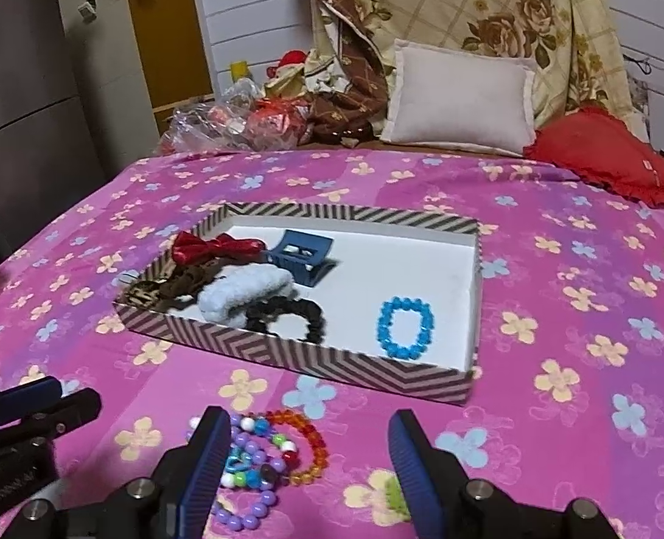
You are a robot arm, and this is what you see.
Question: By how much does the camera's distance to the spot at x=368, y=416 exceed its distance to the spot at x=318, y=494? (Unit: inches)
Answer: 1.9

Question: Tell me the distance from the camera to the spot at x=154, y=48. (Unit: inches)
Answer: 48.5

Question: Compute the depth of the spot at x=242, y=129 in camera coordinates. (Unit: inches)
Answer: 40.0

